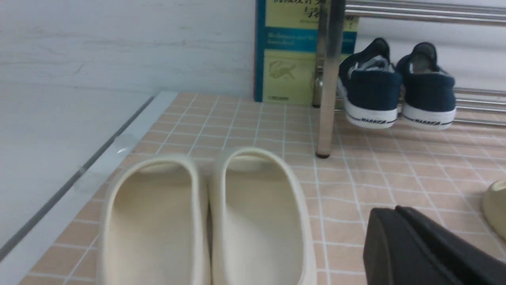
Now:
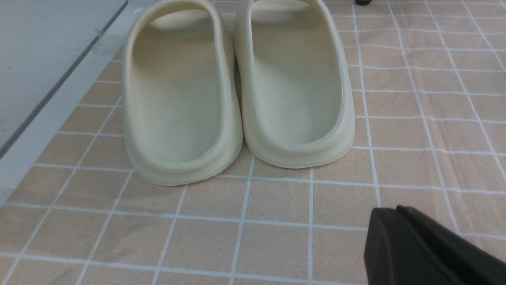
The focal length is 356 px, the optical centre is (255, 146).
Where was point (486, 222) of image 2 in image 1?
out of view
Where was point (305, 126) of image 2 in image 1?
[270, 280]
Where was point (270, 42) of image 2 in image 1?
[242, 192]
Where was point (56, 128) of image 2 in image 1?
[26, 269]
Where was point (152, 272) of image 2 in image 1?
out of view
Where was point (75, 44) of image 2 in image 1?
[59, 179]
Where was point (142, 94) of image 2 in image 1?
[118, 240]
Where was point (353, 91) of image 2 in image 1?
[315, 243]
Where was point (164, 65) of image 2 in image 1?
[142, 210]
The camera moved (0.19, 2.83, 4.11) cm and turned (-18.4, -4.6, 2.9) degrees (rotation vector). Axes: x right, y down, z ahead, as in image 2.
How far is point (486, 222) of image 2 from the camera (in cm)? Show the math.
Match in image 1: out of view, so can't triangulate
Depth by eye ≈ 24.4 cm
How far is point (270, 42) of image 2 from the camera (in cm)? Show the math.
Match in image 1: (242, 192)
Lens distortion: small
Without the rotation = (242, 192) rotated by (18.4, 4.6, -2.9) degrees = (270, 76)
Parallax in y = 76 − 42 = 34 px
Pixels from centre = 76 − 146 = -70 px
Depth = (focal length × move down − pixels from centre × move ahead) / parallax = (356 × 2.83 − (-70) × 4.11) / 34 = (1007.48 − (-287.7)) / 34 = 1295.18 / 34 = 38.1 cm
